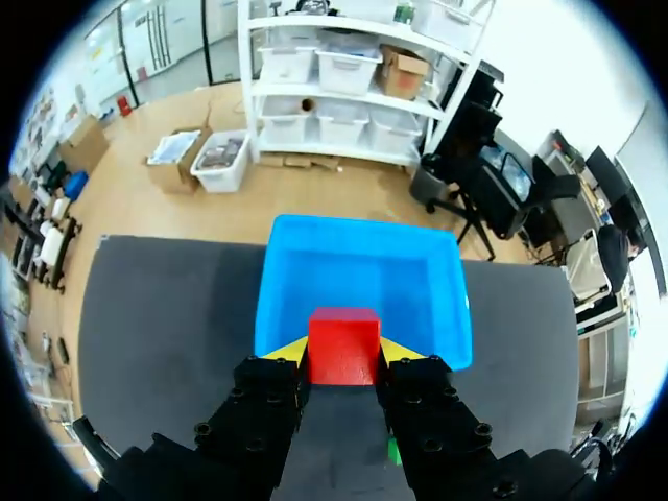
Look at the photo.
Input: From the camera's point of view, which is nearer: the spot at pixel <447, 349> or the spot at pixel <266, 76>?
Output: The spot at pixel <447, 349>.
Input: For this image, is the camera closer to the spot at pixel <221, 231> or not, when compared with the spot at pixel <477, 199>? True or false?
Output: False.
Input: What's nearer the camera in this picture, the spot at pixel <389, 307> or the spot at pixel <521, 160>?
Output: The spot at pixel <389, 307>.
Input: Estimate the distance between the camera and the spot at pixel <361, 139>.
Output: 125.4 cm.
